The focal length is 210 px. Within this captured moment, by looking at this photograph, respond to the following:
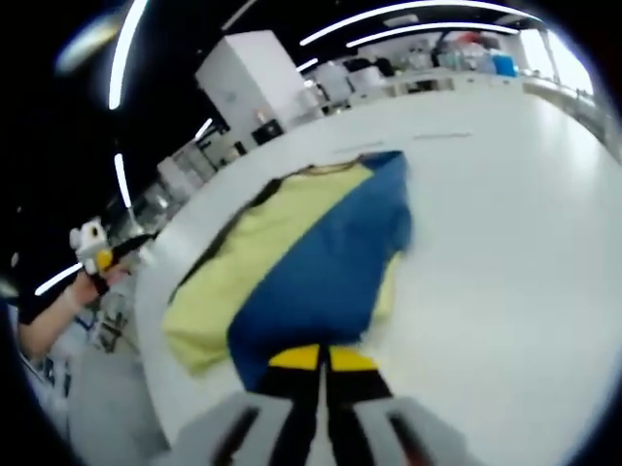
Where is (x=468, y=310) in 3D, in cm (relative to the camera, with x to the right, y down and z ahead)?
(9.6, 3.8, 10.2)

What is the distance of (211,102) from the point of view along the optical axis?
2347 millimetres

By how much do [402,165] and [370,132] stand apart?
0.711 feet

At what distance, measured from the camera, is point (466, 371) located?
3.14 inches

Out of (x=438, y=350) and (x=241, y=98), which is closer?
(x=438, y=350)

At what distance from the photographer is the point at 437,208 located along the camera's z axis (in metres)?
0.167

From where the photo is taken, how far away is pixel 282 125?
2.329 m

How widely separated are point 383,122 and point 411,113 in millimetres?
84

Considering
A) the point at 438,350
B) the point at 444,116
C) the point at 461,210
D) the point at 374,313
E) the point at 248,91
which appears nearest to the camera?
the point at 438,350

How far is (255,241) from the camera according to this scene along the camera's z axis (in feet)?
0.904

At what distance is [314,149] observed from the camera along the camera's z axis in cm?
46.7

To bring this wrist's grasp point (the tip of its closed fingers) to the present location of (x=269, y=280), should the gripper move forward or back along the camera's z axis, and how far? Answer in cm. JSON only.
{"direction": "forward", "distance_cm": 2.4}

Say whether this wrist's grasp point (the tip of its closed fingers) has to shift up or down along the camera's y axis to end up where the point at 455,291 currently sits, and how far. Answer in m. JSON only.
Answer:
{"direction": "up", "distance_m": 0.028}

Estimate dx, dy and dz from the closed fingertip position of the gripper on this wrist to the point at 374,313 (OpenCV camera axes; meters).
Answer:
(0.026, -0.014, 0.002)

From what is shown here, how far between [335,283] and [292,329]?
1.73 inches

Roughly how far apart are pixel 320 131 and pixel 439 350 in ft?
2.268

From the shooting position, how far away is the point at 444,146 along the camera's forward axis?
8.91 inches

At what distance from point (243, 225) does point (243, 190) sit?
265mm

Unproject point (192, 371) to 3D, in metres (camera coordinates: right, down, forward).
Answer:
(-0.138, 0.131, 0.162)

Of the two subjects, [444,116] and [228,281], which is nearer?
[228,281]

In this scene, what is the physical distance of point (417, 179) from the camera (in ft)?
0.685

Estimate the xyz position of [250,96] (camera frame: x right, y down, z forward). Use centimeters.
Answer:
(-96.2, -214.7, 210.0)

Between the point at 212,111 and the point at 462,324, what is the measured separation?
3.921m

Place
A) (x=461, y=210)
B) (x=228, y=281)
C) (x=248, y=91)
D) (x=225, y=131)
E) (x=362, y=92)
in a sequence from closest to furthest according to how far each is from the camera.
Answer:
1. (x=461, y=210)
2. (x=228, y=281)
3. (x=362, y=92)
4. (x=248, y=91)
5. (x=225, y=131)

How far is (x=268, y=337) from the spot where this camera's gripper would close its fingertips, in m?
0.050

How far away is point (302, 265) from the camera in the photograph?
0.498ft

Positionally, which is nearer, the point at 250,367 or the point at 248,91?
the point at 250,367
